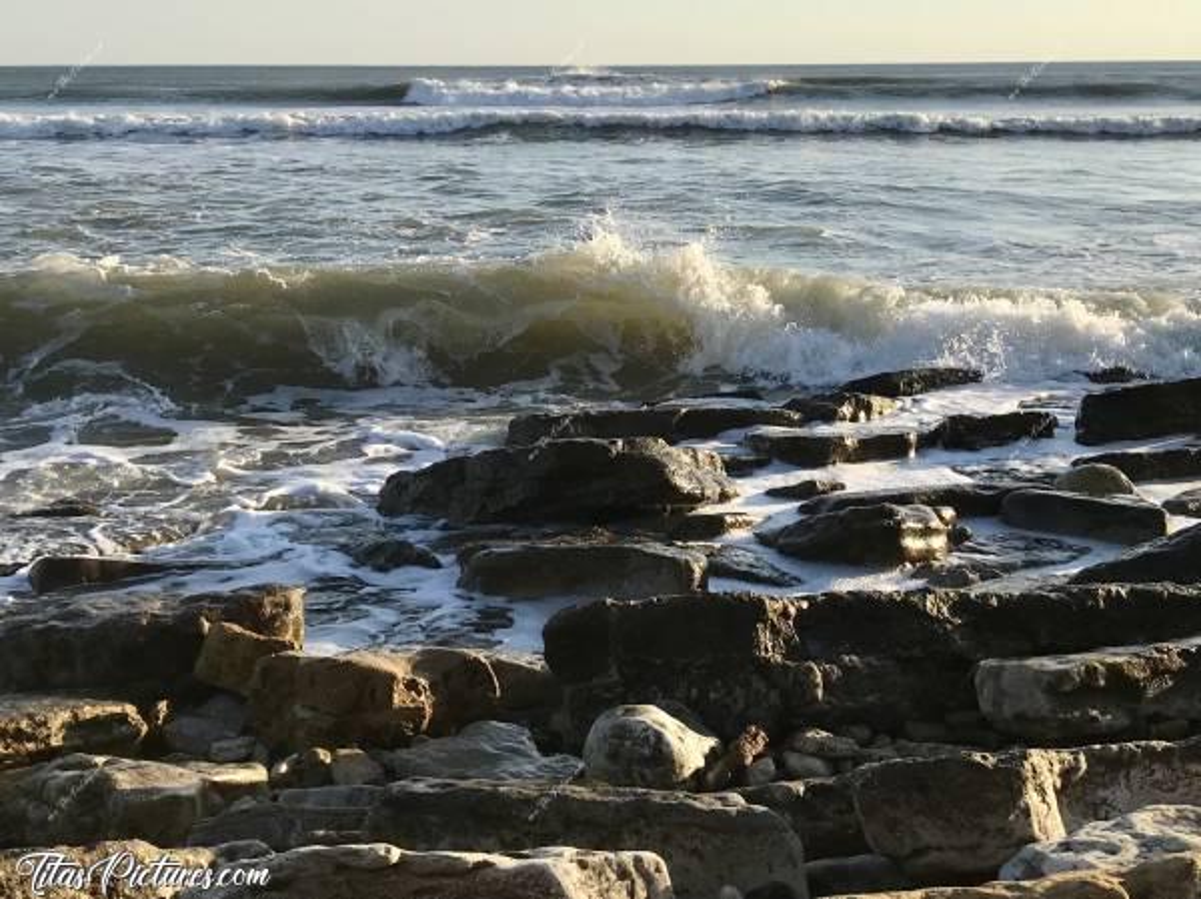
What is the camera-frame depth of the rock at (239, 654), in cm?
474.6
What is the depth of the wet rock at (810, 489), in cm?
724.2
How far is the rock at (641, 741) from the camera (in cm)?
392.8
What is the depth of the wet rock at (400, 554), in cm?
636.7
